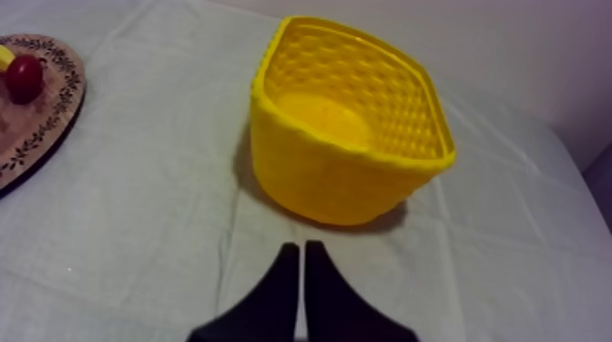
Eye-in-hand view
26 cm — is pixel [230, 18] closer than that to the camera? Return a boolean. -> False
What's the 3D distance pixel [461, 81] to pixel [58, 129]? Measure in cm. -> 70.2 cm
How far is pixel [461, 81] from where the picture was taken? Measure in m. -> 0.680 m
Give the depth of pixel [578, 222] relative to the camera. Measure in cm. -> 49.5 cm
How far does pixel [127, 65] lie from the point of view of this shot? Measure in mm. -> 388 mm
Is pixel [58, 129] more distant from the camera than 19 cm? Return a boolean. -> True
